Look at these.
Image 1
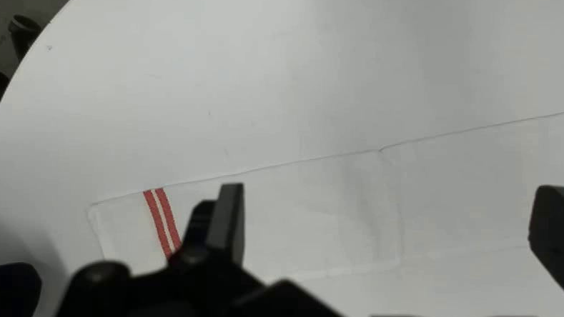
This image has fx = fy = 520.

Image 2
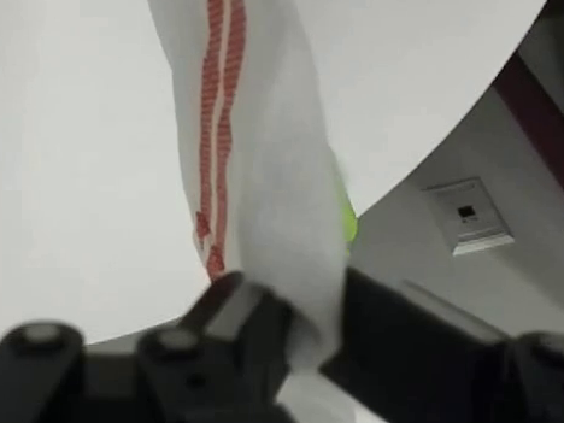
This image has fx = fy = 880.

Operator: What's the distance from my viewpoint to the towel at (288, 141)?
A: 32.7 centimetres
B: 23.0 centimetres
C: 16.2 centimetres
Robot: C
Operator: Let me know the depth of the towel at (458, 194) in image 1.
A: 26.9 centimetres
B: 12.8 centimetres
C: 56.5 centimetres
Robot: C
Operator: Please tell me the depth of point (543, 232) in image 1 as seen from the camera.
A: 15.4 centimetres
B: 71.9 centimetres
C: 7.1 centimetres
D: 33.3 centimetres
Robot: A
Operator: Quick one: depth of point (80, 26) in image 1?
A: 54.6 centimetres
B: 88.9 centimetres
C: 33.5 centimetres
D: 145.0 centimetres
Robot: A
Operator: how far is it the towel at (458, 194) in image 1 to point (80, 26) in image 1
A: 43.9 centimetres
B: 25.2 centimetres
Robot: A
